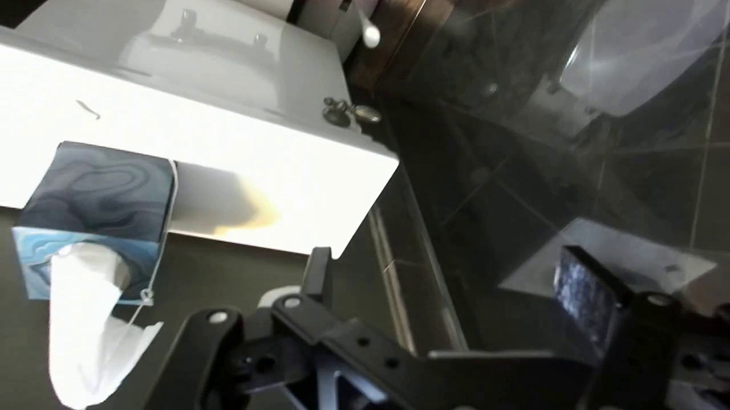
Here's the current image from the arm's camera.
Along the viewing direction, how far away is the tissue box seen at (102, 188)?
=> 0.428 metres
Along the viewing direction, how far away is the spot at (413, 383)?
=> 0.076 metres
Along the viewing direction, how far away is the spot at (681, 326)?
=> 0.108 metres
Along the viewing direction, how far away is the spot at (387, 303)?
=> 0.678 metres
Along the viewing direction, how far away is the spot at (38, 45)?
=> 0.399 metres
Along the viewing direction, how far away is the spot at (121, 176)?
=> 0.450 metres
